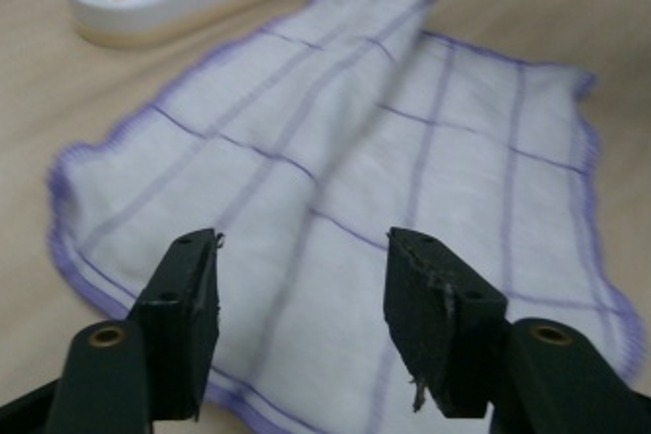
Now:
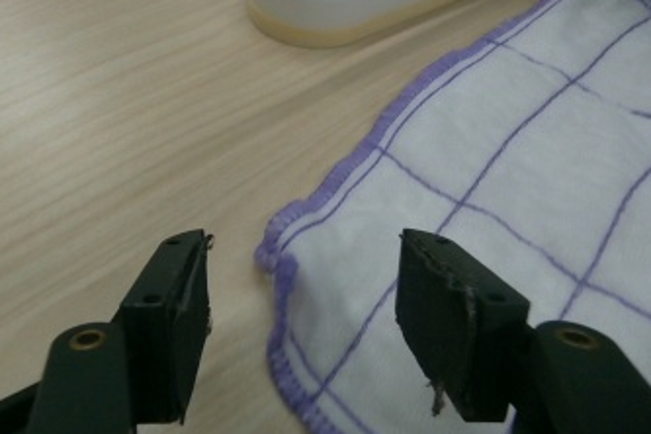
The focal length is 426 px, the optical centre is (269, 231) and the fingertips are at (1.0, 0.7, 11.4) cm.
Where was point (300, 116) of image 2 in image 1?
[109, 99]
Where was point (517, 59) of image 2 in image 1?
[275, 40]
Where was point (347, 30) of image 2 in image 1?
[151, 32]
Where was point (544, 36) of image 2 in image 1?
[301, 22]
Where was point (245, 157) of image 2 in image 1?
[62, 132]
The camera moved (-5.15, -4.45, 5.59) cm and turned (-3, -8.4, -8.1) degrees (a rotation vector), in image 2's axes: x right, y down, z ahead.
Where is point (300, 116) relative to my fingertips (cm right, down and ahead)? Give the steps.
Match in image 1: (109, 99)
Lens distortion: small
Without the rotation = (109, 99) rotated by (3, 8.4, 8.1) degrees = (196, 63)
Parallax in x = 196 - 300 = -104 px
Pixels from centre = 196 - 269 = -73 px
Depth = (focal length * move right - pixels from centre * move ahead) / parallax = (426 * (-5.15) - (-73) * 5.59) / (-104) = (-2193.9 - (-408.07)) / (-104) = -1785.83 / (-104) = 17.2 cm
Right of the camera = (x - centre x) * depth / focal length = (300 - 269) * 17.2 / 426 = 1.3 cm
Down from the camera = (y - centre y) * depth / focal length = (116 - 231) * 17.2 / 426 = -4.6 cm
From the fingertips = (right, down, depth) - fingertips = (1.3, -4.6, 17.2) - (1.0, 0.7, 11.4) = (0.3, -5.3, 5.8) cm
Between the fingers? no
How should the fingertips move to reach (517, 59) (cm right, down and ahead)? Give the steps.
Match in image 1: (275, 40)
Lens distortion: small
Without the rotation = (275, 40) rotated by (3, 8.4, 8.1) degrees = (369, 16)
Parallax in x = 369 - 517 = -148 px
Pixels from centre = 369 - 269 = 100 px
Depth = (focal length * move right - pixels from centre * move ahead) / parallax = (426 * (-5.15) - 100 * 5.59) / (-148) = (-2193.9 - 559) / (-148) = -2752.9 / (-148) = 18.6 cm
Right of the camera = (x - centre x) * depth / focal length = (517 - 269) * 18.6 / 426 = 10.8 cm
Down from the camera = (y - centre y) * depth / focal length = (59 - 231) * 18.6 / 426 = -7.5 cm
From the fingertips = (right, down, depth) - fingertips = (10.8, -7.5, 18.6) - (1.0, 0.7, 11.4) = (9.8, -8.2, 7.2) cm
Between the fingers? no
